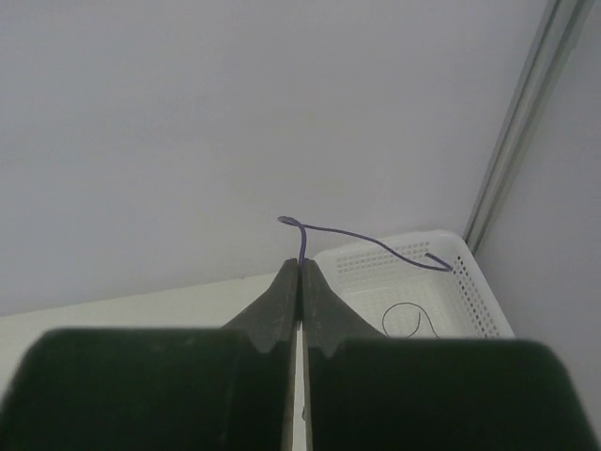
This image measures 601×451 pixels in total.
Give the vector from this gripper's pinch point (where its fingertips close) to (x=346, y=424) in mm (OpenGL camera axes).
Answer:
(5, 1, 118)

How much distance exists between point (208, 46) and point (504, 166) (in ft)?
1.471

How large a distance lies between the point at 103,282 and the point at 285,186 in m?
0.431

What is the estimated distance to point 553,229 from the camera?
48.7 cm

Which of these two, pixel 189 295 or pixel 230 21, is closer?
pixel 230 21

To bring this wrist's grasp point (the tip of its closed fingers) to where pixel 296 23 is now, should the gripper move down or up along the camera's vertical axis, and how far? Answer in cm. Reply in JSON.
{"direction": "up", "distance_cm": 23.0}

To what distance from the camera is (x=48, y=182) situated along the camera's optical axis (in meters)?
0.512

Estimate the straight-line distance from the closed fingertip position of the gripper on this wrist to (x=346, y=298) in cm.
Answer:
55.3

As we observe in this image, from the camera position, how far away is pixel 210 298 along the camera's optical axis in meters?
0.727

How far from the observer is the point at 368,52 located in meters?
0.413

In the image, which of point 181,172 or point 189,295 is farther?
point 189,295

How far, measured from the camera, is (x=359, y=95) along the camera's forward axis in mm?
454

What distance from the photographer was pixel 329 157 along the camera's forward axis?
52.7 centimetres

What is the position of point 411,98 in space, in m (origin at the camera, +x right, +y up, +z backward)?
(0.139, 0.164, -0.465)

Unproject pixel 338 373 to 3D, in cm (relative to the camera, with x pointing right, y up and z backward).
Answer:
(0.4, -1.4, -3.6)

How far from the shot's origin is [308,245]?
0.684m

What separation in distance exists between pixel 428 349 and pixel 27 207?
0.668 m

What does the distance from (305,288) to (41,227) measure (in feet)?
2.074

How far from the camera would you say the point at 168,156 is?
496 millimetres

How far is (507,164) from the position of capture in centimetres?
54.6

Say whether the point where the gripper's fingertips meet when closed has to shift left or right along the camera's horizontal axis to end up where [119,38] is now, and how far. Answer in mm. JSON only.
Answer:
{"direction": "left", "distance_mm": 187}

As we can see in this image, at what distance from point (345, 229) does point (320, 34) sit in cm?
34.6

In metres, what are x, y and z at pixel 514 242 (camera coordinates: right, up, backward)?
(0.341, -0.026, -0.585)

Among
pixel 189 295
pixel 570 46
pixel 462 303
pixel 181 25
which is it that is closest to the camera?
pixel 181 25

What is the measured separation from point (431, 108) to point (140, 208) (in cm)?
44.9

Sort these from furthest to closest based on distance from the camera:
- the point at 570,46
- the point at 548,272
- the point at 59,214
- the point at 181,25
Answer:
the point at 59,214
the point at 548,272
the point at 570,46
the point at 181,25

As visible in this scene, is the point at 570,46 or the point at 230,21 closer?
the point at 230,21
